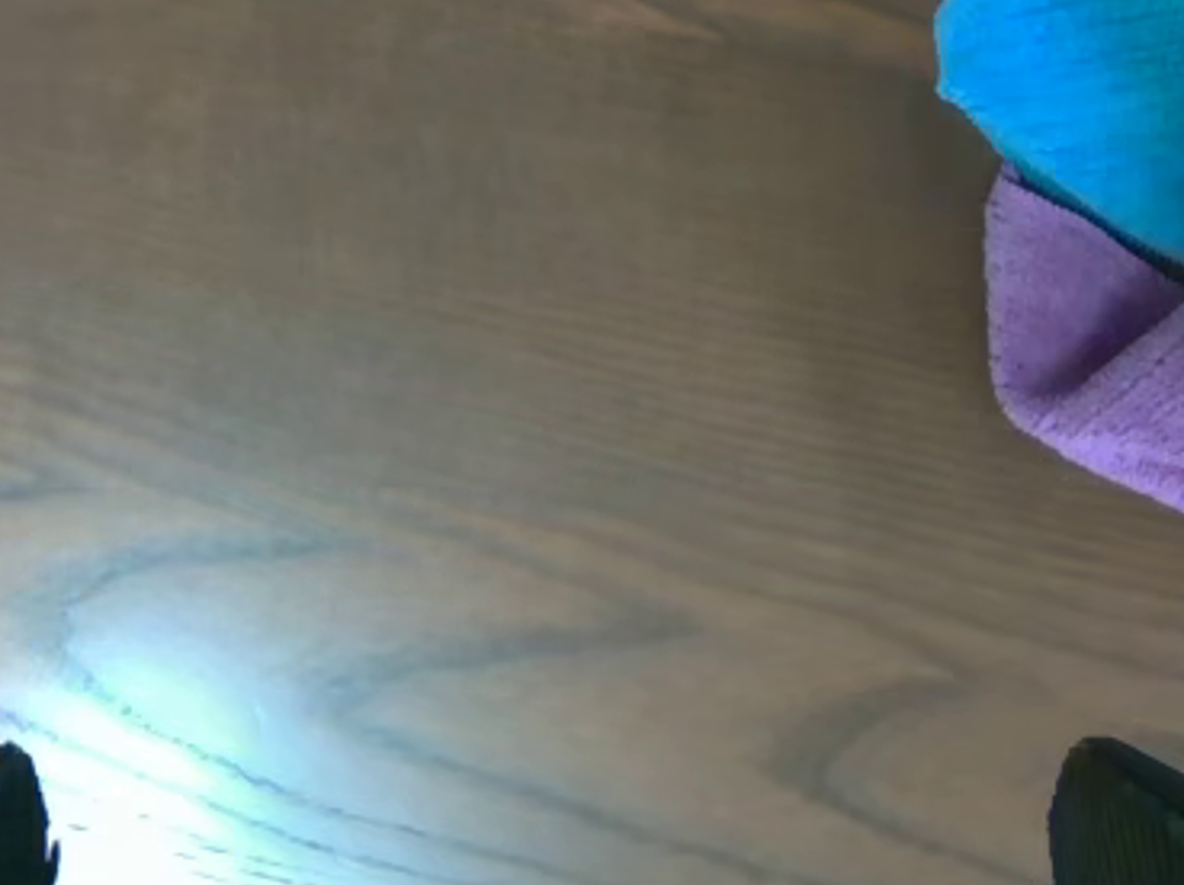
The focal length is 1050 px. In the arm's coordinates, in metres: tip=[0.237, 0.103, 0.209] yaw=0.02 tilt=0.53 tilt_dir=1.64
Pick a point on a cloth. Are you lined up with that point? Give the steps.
Cloth: at (1179, 68)
Spot straight below the gripper: (559, 632)
Gap right in the image ≈ 0.160 m
Gap up in the image ≈ 0.148 m
Image right, in the arm's axes = (cos(yaw), sin(yaw)) = (cos(0.02), sin(0.02)) = (1.000, 0.020)
Image up, in the arm's axes = (-sin(yaw), cos(yaw)) = (-0.020, 1.000)
Move = gap right × image right + gap up × image up = 0.160 × (1.000, 0.020) + 0.148 × (-0.020, 1.000) = (0.157, 0.151) m
New position = tip + move = (0.237, 0.103) + (0.157, 0.151) = (0.394, 0.254) m
Distance to move = √(0.157² + 0.151²) = 0.218 m
Lined up (within 0.02 m)? 0.218 ≥ 0.02, so no
